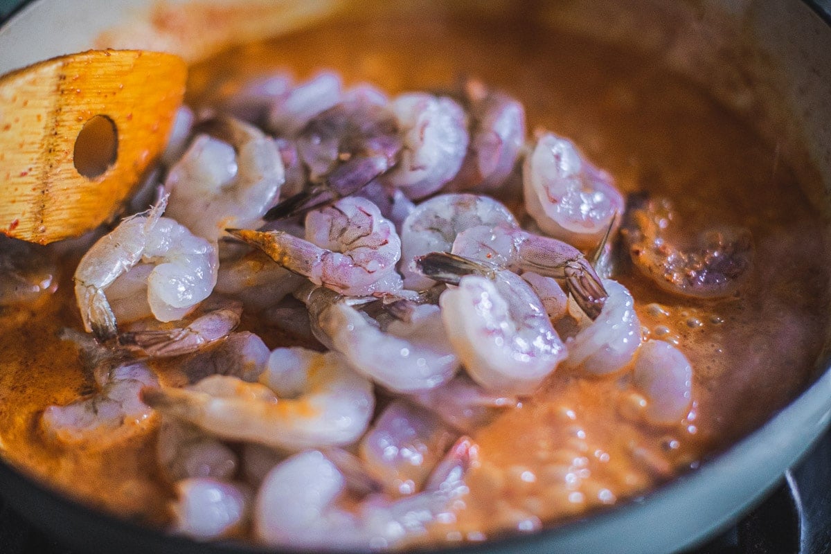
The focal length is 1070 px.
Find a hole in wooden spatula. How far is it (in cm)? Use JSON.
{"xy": [95, 147], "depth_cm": 38.8}
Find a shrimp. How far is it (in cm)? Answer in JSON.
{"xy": [278, 403], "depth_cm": 31.1}
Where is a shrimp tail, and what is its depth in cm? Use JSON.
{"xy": [331, 187], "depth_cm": 37.4}
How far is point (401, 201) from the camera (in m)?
0.38
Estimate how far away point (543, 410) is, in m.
0.33
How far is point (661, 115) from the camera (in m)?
0.45
